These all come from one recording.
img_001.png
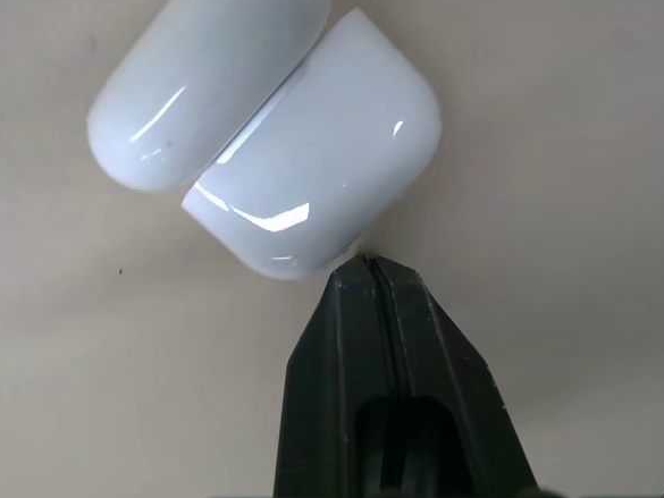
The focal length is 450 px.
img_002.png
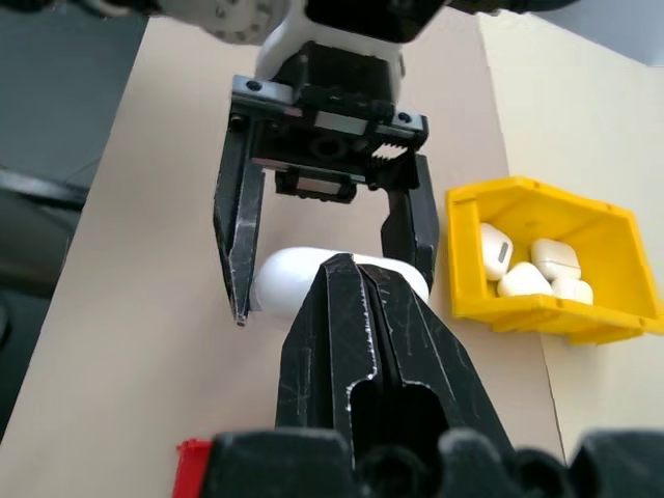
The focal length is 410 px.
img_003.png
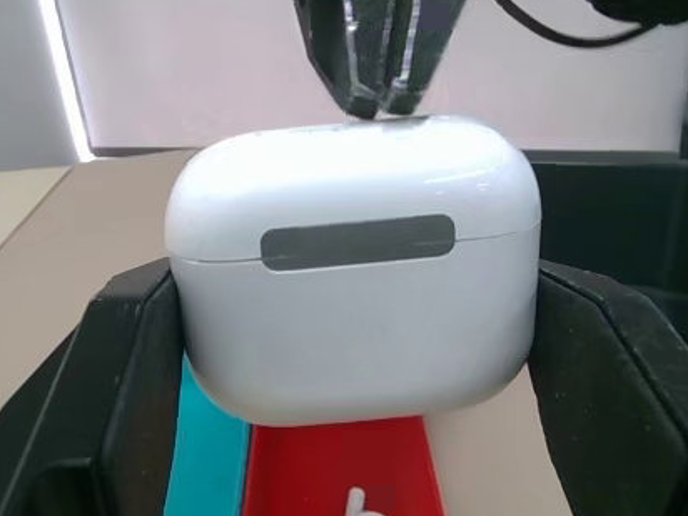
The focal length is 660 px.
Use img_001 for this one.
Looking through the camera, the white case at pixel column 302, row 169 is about seven centimetres away.
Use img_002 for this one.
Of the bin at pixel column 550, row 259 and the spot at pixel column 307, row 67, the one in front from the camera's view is the spot at pixel column 307, row 67.
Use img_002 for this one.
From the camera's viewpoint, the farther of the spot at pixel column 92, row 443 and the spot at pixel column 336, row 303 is the spot at pixel column 92, row 443.
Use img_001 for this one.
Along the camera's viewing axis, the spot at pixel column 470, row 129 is nine centimetres out.
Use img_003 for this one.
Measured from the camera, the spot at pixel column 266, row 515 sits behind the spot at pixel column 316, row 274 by seventeen centimetres.
